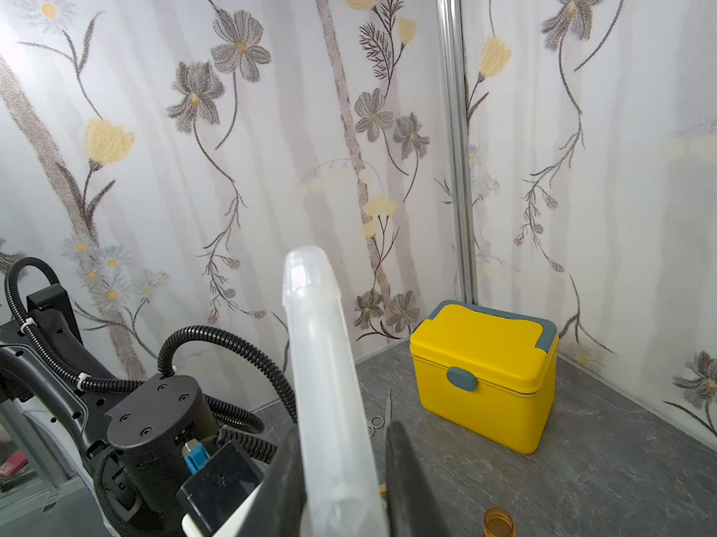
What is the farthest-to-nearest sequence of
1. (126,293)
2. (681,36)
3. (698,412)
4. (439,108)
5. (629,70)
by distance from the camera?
(439,108), (126,293), (698,412), (629,70), (681,36)

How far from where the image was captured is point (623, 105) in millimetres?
530

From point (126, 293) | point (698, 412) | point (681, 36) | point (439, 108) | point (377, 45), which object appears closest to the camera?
point (681, 36)

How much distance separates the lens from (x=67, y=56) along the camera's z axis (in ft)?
1.69

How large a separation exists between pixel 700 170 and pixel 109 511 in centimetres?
74.7

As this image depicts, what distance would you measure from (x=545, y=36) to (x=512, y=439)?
0.64 meters

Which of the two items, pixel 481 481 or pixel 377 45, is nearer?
pixel 481 481

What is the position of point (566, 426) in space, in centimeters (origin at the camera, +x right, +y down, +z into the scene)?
(34.4, 24.6, 60.0)

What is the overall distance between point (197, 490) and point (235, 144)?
0.62 m

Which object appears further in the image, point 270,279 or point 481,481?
point 270,279

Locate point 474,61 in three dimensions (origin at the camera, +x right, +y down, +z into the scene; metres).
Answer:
(0.248, -0.420, 0.739)

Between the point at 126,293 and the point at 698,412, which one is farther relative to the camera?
the point at 126,293

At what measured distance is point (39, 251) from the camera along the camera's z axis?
57.9 centimetres

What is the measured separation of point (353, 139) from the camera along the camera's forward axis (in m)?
0.73

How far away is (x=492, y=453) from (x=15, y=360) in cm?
64.6

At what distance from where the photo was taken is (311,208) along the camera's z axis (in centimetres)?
74.2

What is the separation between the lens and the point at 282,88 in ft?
2.14

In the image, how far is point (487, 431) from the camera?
1.960ft

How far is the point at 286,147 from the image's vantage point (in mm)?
686

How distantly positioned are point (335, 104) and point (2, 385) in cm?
65.5

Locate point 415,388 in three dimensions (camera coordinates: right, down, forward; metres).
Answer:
(0.117, 0.234, 0.736)

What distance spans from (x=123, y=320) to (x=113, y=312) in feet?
0.08

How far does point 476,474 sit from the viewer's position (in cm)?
55.8
